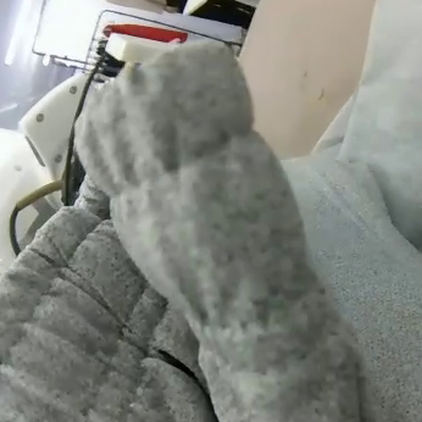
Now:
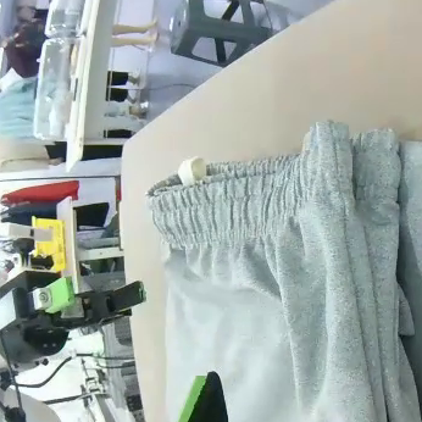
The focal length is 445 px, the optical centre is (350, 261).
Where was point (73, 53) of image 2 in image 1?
out of view
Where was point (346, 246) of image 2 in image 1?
moved
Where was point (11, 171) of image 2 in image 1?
[123, 5]
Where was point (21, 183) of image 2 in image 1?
[129, 19]
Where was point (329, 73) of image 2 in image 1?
out of view
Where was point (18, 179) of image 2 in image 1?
[128, 15]
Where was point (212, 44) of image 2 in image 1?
out of view
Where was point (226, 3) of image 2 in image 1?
out of view
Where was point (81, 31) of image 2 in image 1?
out of view
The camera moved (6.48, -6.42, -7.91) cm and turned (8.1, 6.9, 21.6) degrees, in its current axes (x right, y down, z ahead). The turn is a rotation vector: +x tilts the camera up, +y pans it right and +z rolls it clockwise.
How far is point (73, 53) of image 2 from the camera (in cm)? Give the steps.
Match in image 1: out of view, so can't triangulate
Depth by eye ≈ 142.9 cm
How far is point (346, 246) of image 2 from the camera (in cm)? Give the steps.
Match in image 1: it moved, so can't triangulate
Depth by eye ≈ 20.4 cm
